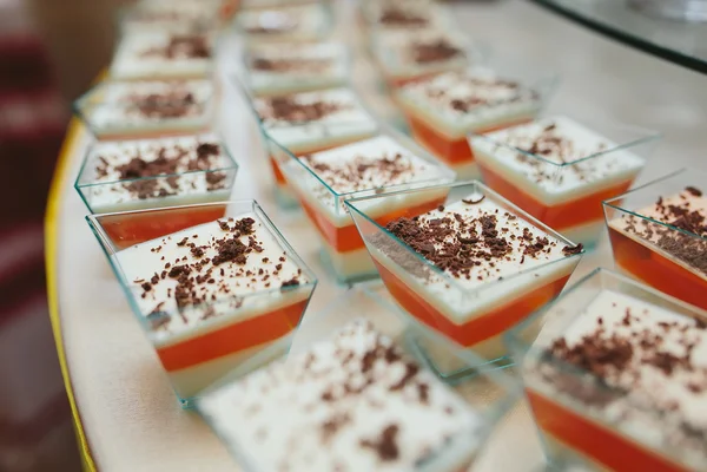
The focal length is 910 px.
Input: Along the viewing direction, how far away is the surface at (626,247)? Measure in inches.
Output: Close to 12.5 in.
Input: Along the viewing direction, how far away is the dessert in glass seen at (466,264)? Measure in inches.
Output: Close to 11.4 in.
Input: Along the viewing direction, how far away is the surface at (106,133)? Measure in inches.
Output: Close to 15.9 in.
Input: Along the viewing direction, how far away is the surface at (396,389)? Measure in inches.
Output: Close to 10.0 in.
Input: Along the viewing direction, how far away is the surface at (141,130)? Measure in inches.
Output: Close to 15.9 in.
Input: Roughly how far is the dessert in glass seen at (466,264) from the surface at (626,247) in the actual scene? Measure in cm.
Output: Looks like 6.6 cm.
